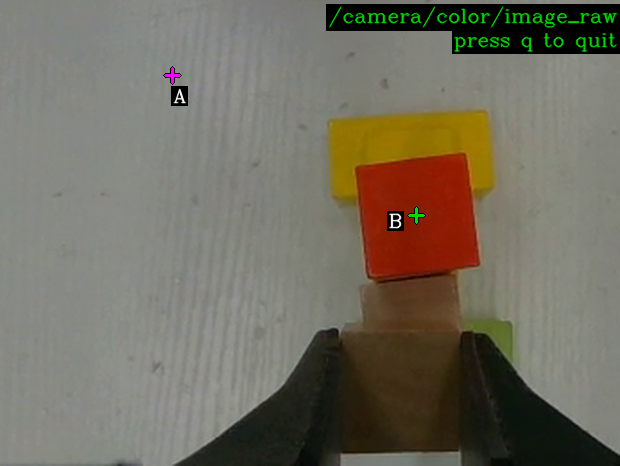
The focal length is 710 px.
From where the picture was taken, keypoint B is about 15.1 cm away.
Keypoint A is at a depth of 24.7 cm.
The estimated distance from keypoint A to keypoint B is 12.8 cm.
